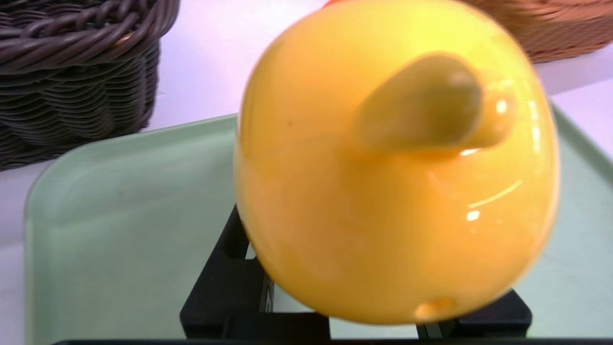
In this image, point (229, 142) is behind point (36, 302) by roughly 7 cm.
Between point (87, 113) and point (570, 269), the one more in the foreground is point (87, 113).
Depth-wise, of point (36, 29) and point (34, 177), the nearer is point (36, 29).
Measured in 3D, the distance from point (229, 142) to point (87, 113) is 8 cm.
Taking depth into account, point (36, 302) and point (36, 29) are 13 cm apart.
The distance from the camera to point (234, 116) is 21 cm.
The straight-line distance between point (34, 177) and point (234, 116) is 12 cm.
